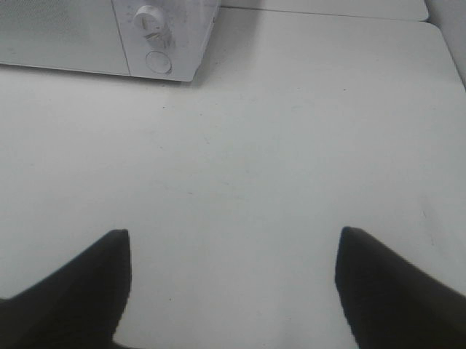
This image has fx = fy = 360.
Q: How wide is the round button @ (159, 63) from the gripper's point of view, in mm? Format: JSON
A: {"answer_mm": 34}
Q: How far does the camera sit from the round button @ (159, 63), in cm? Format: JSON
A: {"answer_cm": 50.6}
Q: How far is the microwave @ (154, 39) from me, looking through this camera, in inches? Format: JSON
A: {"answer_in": 18.8}
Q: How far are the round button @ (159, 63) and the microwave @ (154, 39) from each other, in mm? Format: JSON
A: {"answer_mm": 38}
